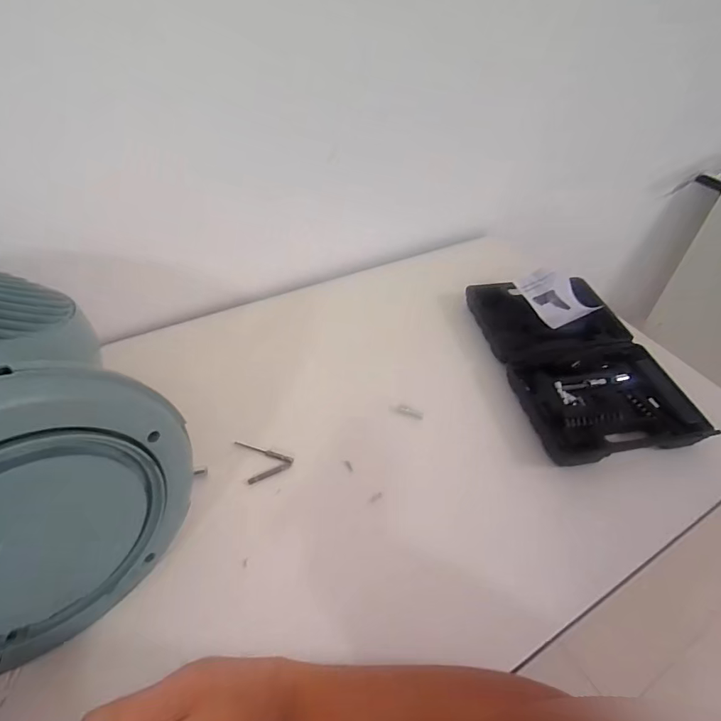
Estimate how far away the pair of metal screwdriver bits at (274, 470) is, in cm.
52.0
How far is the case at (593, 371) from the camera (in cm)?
63.3
